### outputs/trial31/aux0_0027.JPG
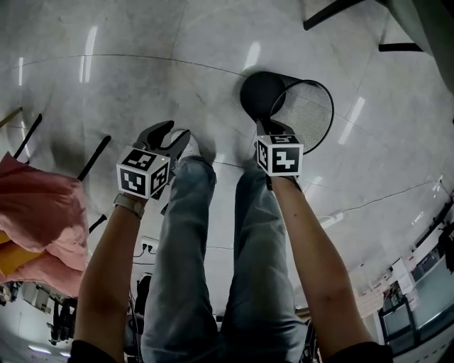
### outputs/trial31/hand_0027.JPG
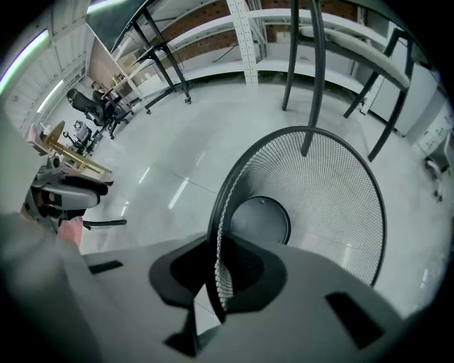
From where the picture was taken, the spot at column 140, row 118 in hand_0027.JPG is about 1157mm away.
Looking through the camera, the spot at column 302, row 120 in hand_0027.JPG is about 446mm away.
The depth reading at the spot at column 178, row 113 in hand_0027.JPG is 801mm.
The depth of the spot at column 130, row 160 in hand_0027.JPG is 718mm.
